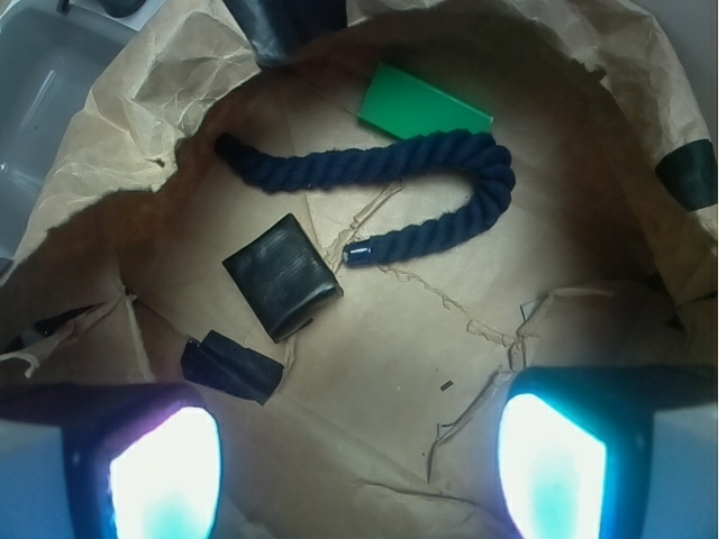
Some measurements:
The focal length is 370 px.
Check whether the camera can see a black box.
yes
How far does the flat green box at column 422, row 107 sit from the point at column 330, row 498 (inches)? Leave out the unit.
8.2
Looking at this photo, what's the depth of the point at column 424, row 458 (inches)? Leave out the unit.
7.7
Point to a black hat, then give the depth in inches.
no black hat visible
